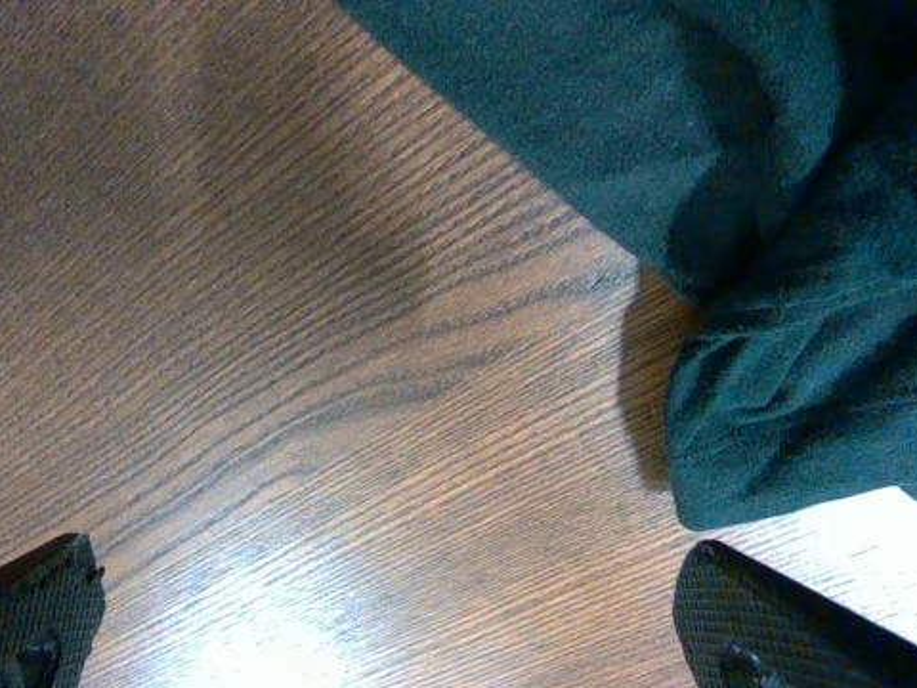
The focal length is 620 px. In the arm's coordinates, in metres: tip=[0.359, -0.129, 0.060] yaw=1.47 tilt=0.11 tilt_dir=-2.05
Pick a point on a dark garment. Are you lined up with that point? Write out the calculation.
Dark garment: pixel (765, 134)
Where the gripper would land: (418, 376)
Offset right in the image ≈ 0.065 m
Offset up in the image ≈ 0.061 m
Image right, in the arm's axes = (cos(yaw), sin(yaw)) = (cos(1.47), sin(1.47)) = (0.101, 0.995)
Image up, in the arm's axes = (-sin(yaw), cos(yaw)) = (-0.995, 0.101)
Move = offset right × image right + offset up × image up = 0.065 × (0.101, 0.995) + 0.061 × (-0.995, 0.101) = (-0.054, 0.071) m
Target = tip + move = (0.359, -0.129) + (-0.054, 0.071) = (0.305, -0.058) m
Distance to move = √((-0.054)² + 0.071²) = 0.089 m
Lined up (within 0.02 m)? 0.089 ≥ 0.02, so no
